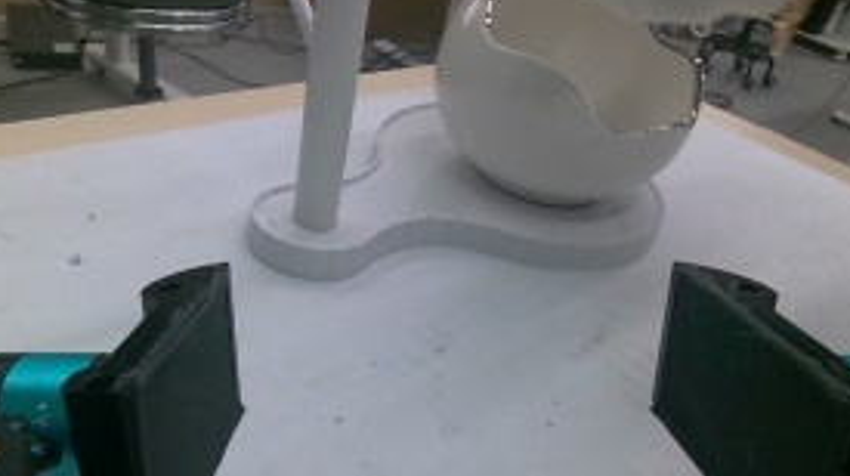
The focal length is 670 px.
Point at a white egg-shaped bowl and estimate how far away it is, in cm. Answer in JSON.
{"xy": [570, 94], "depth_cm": 29.0}
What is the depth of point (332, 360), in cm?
25.0
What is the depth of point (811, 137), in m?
2.690
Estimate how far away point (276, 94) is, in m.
0.455
